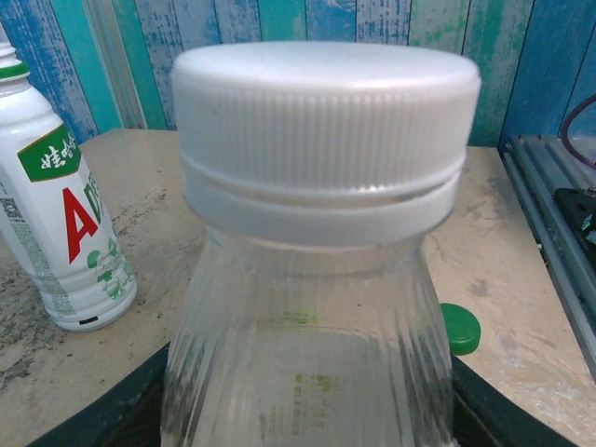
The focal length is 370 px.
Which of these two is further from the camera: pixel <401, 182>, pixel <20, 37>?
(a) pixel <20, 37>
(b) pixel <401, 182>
a
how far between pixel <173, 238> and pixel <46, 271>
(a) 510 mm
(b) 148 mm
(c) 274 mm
b
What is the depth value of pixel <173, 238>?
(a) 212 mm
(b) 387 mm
b
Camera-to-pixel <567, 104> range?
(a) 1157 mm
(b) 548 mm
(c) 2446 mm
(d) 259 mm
b
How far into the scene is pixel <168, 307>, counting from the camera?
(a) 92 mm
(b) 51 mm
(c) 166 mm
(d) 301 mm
d
